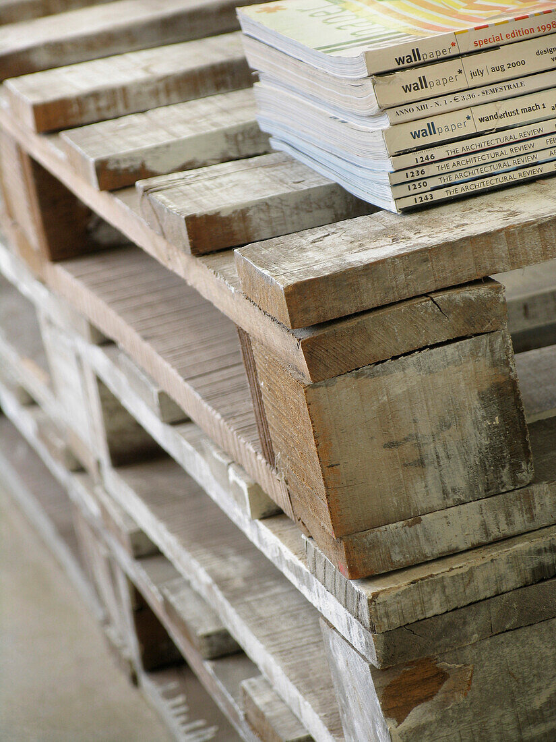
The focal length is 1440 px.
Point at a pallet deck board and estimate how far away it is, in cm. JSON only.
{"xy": [128, 82], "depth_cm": 116.9}
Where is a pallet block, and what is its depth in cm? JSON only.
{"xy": [399, 435], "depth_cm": 83.4}
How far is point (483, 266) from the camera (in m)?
0.826
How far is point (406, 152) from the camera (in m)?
0.861
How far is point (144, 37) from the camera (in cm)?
135.5
